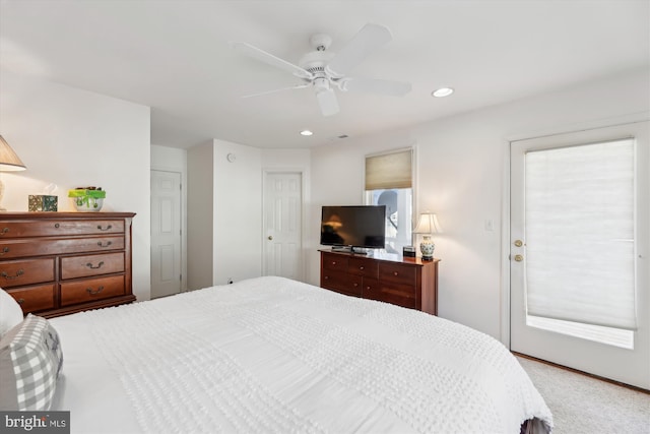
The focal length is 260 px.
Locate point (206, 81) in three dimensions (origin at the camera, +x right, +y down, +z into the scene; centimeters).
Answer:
(-99, -113, 222)

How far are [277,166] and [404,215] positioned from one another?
90.2 inches

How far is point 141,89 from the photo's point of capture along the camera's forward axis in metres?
2.37

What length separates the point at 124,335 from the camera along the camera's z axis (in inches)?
49.6

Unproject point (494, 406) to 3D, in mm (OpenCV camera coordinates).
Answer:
(562, 628, 881)

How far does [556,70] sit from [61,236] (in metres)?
3.96

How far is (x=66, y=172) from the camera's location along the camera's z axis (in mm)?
2312

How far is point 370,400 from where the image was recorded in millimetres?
816

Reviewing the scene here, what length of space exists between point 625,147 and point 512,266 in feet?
4.18

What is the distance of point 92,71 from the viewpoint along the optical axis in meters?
2.07

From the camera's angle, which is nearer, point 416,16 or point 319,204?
point 416,16

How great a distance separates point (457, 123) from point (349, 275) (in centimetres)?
218

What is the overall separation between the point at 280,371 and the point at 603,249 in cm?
274

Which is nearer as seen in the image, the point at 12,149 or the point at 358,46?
the point at 358,46

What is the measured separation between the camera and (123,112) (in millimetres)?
2600

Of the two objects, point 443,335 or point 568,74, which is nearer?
point 443,335

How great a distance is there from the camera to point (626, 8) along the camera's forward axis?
1439 mm

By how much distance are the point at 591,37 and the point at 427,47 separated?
1000 mm

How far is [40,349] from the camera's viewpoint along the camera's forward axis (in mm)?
792

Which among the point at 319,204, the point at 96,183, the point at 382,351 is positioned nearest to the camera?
the point at 382,351

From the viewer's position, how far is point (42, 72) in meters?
2.08

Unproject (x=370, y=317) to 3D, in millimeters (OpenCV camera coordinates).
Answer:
(256, 569, 1500)

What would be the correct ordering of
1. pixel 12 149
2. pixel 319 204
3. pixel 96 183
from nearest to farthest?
pixel 12 149 < pixel 96 183 < pixel 319 204
